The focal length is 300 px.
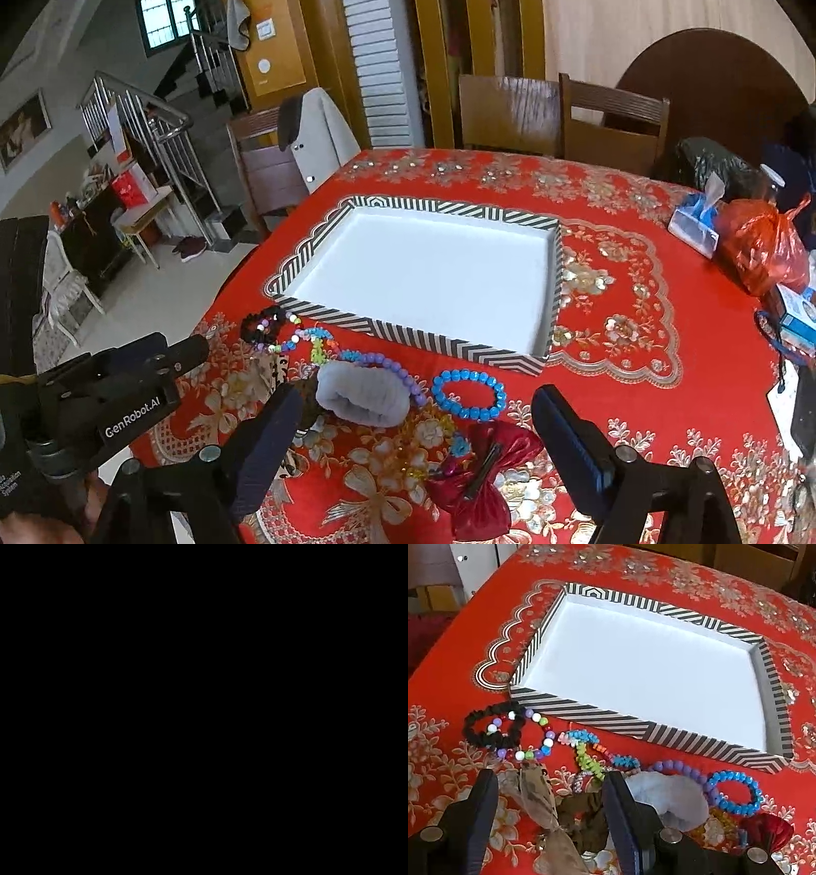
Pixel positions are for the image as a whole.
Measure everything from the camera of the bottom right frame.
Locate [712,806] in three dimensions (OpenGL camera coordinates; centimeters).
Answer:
(10.7, -9.8, -28.8)

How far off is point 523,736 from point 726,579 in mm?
625

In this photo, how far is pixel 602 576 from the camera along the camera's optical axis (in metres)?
0.537

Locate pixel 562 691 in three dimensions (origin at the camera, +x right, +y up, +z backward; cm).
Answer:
(-5.6, 2.1, -34.2)

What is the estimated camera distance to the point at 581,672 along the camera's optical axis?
14.38 inches

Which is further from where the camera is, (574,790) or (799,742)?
(799,742)

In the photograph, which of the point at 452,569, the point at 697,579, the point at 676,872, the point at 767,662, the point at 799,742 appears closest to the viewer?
the point at 676,872

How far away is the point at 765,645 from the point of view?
16.85 inches

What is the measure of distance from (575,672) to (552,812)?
7.23 inches

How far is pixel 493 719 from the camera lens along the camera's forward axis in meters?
0.298

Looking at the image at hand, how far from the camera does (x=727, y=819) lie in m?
0.283

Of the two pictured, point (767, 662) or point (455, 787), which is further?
point (767, 662)

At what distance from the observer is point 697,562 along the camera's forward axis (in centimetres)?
101.4

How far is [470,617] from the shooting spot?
40.4 centimetres

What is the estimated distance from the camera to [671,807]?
0.228m

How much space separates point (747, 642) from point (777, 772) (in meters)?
0.223

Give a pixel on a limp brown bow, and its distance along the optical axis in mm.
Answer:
(553, 828), 225 mm

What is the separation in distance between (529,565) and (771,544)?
3.296ft
